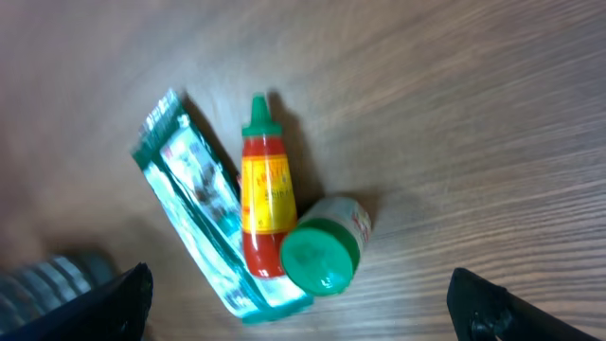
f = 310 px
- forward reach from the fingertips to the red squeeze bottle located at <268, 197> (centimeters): 18.7
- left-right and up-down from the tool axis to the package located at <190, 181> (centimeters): left: 13.5 and down: 9.7
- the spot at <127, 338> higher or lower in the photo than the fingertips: lower
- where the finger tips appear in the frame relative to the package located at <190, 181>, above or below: below
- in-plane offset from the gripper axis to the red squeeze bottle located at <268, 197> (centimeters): left: 3.2 and down: 7.7
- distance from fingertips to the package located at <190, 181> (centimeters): 30.9
